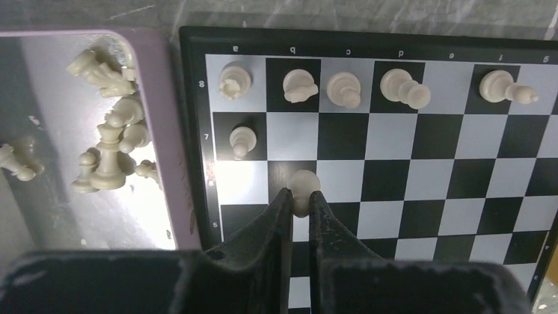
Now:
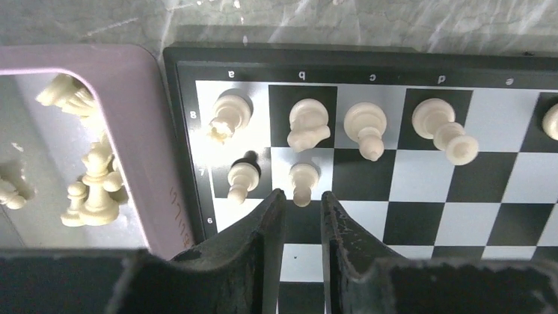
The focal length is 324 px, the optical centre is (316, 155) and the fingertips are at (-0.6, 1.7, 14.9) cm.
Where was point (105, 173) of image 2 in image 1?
[117, 140]
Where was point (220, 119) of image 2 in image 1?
[230, 78]
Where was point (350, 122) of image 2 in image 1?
[332, 86]
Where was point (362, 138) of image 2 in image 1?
[343, 93]
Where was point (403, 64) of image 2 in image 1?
[372, 41]
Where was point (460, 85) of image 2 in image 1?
[415, 58]
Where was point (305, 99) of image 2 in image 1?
[296, 69]
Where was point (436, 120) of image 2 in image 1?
[399, 82]
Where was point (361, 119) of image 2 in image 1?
[341, 82]
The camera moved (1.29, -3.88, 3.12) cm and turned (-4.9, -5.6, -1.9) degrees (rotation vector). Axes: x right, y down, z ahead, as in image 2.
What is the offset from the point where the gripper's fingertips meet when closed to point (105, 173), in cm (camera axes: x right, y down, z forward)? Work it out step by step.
Same point in image 1: (117, 140)
Lens distortion: small
Corrected for the turn = (117, 140) rotated by (4.9, 5.6, 1.9) degrees = (158, 108)
Disparity in y = 108 - 173 = -65 px
Pixels from centre = 108 - 155 = -47 px
Depth = (focal length * move down - pixels from centre * move ahead) / disparity = (324 * (-3.88) - (-47) * 3.12) / (-65) = (-1257.12 - (-146.64)) / (-65) = -1110.48 / (-65) = 17.1 cm
Right of the camera ~ -11.3 cm
Down from the camera ~ 0.9 cm
Offset = (right, down, depth) - fingertips = (-11.3, 0.9, 17.1) - (-0.6, 1.7, 14.9) = (-10.7, -0.8, 2.2) cm
Between the fingers? no
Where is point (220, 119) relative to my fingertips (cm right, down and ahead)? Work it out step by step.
Same point in image 1: (230, 78)
Lens distortion: small
Corrected for the turn = (230, 78) rotated by (4.9, 5.6, 1.9) degrees = (265, 48)
Disparity in y = 48 - 119 = -71 px
Pixels from centre = 48 - 155 = -107 px
Depth = (focal length * move down - pixels from centre * move ahead) / disparity = (324 * (-3.88) - (-107) * 3.12) / (-71) = (-1257.12 - (-333.84)) / (-71) = -923.28 / (-71) = 13.0 cm
Right of the camera = (x - centre x) * depth / focal length = (220 - 316) * 13.0 / 324 = -3.9 cm
Down from the camera = (y - centre y) * depth / focal length = (119 - 155) * 13.0 / 324 = -1.4 cm
Offset = (right, down, depth) - fingertips = (-3.9, -1.4, 13.0) - (-0.6, 1.7, 14.9) = (-3.3, -3.1, -1.9) cm
Between the fingers? no
